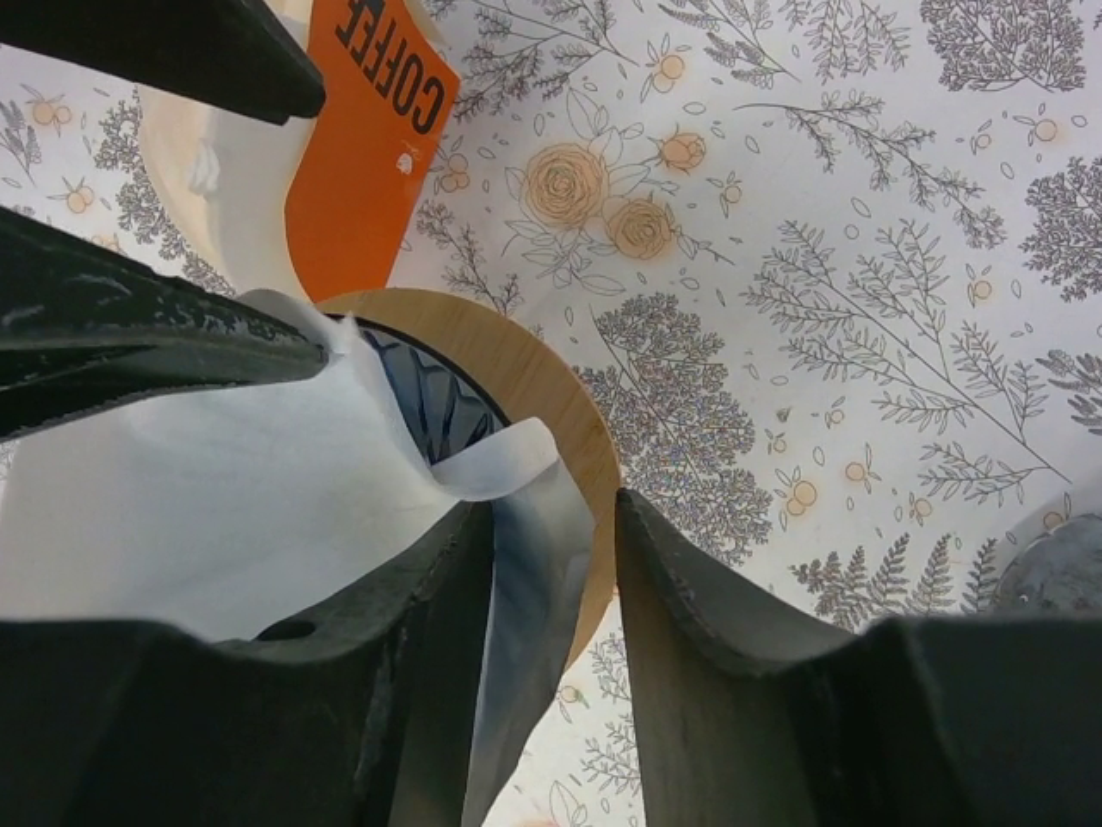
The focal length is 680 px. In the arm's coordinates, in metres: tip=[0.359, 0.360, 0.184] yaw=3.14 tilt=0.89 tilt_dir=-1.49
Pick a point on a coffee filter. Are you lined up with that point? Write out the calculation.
Coffee filter: at (209, 519)
Spot straight below the gripper: (549, 508)
Offset right in the image: about -0.075 m
Offset up in the image: about -0.002 m
Image right, in the arm's axes = (cos(yaw), sin(yaw)) = (cos(3.14), sin(3.14)) = (-1.000, 0.002)
Image up, in the arm's axes = (-sin(yaw), cos(yaw)) = (-0.002, -1.000)
Move = offset right * image right + offset up * image up = -0.075 * (-1.000, 0.002) + (-0.002) * (-0.002, -1.000) = (0.075, 0.002) m
New position = tip + move = (0.359, 0.360) + (0.075, 0.002) = (0.434, 0.362) m
Length of the move = sqrt(0.075^2 + 0.002^2) = 0.075 m
Lined up (within 0.02 m)? 0.075 >= 0.02, so no
